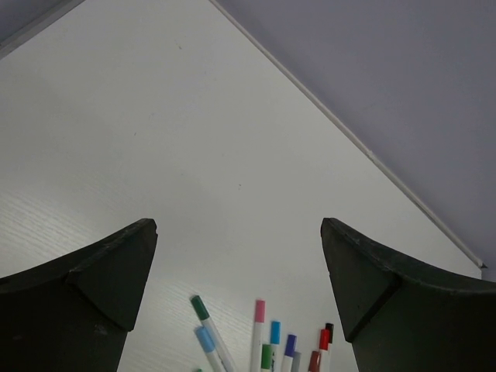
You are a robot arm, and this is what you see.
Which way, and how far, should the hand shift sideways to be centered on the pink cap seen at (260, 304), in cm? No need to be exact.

Should be 2 centimeters right.

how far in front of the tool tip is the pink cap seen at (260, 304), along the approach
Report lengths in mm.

67 millimeters more.

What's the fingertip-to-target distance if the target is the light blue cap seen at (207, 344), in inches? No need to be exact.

Around 12 inches, I'd say.

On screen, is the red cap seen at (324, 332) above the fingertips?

No.

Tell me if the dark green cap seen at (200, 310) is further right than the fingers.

no

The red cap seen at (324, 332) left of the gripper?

no

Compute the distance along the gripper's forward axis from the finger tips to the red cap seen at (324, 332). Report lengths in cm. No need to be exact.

5 centimeters along the approach axis.

